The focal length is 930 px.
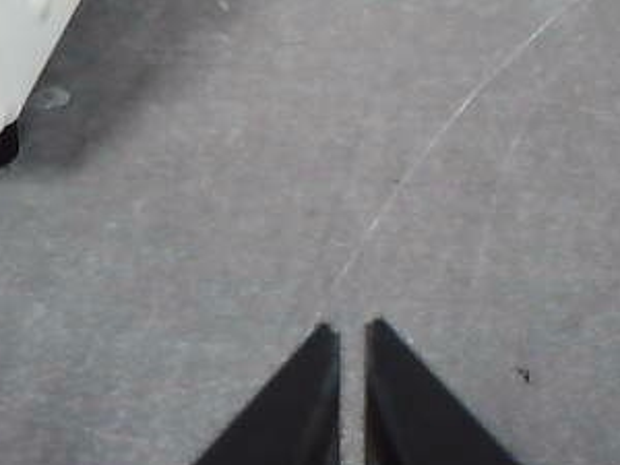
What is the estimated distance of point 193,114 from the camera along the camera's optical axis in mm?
337

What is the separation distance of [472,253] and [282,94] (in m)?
0.10

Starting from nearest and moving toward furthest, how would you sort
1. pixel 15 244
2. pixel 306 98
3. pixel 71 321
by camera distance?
pixel 71 321 → pixel 15 244 → pixel 306 98

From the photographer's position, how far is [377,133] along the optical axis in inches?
12.89

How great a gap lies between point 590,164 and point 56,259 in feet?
0.58

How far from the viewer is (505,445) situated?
235 millimetres

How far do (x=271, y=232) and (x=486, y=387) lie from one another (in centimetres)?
8.3

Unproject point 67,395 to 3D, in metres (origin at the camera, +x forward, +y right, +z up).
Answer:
(0.248, -0.062, -0.041)

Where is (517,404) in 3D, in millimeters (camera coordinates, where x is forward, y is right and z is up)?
(244, 53, -44)

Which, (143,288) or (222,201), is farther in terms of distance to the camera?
(222,201)

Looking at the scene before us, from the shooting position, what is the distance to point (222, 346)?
0.26 meters

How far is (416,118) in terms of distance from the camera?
0.33m

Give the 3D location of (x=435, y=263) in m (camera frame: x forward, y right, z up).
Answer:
(0.281, 0.038, -0.009)

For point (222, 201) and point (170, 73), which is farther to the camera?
point (170, 73)

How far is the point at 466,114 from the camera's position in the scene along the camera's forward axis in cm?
33.5

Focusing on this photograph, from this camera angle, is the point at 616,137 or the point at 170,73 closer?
the point at 616,137

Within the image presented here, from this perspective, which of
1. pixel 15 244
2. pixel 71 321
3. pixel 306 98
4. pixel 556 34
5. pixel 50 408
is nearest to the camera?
pixel 50 408

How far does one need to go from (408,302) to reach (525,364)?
0.04 meters

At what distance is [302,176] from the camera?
0.31 meters

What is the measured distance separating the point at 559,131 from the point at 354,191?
0.08m

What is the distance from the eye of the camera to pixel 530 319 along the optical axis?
264 mm

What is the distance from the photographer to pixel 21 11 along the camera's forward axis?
0.28 metres

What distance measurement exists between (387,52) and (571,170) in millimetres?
94
